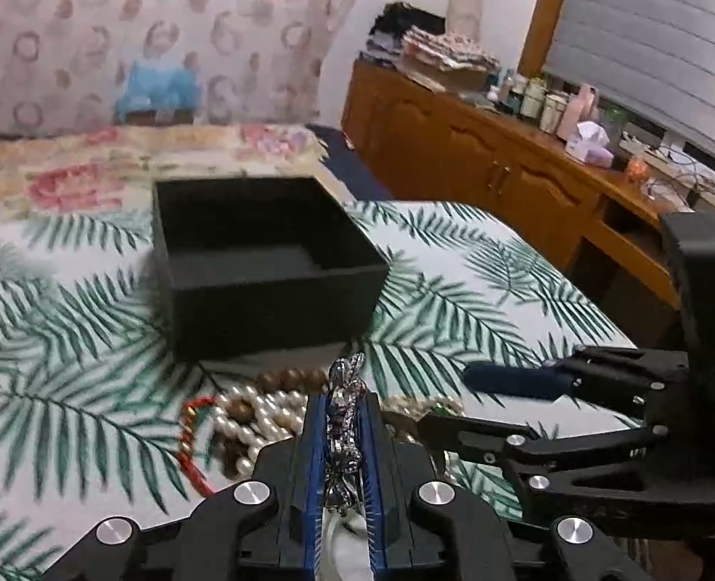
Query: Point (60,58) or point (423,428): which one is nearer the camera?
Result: Point (423,428).
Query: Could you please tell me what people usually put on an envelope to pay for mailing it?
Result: A postage stamp
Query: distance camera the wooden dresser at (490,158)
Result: 1509 millimeters.
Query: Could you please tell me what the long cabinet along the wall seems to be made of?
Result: Brown wood
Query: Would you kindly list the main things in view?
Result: There is a black open box, some beaded jewelry, a shiny silver object, black gripper parts, a leaf-patterned cloth, a cabinet with assorted items on it, and a patterned curtain.
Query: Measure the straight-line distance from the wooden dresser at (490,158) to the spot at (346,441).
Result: 1566 millimeters.
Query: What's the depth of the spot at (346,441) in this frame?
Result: 109 millimeters.
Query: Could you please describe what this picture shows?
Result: A black gripper holds a shiny silver ornament above a pile of beaded jewelry, near an empty black box on a cloth printed with green leaves in a furnished room.
